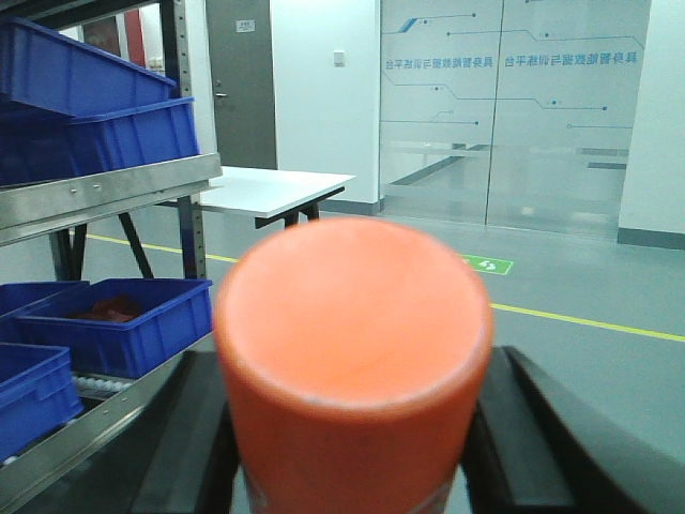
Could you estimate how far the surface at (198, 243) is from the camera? 71.0 in from the camera.
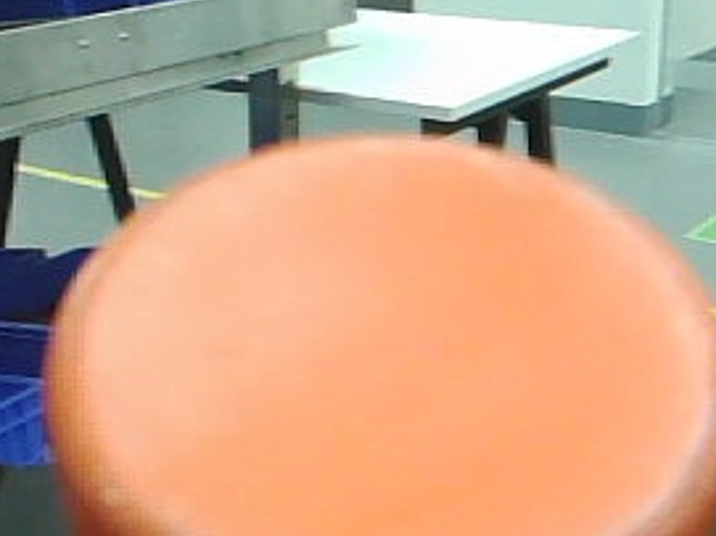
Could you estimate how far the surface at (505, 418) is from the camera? 3.1 in from the camera.
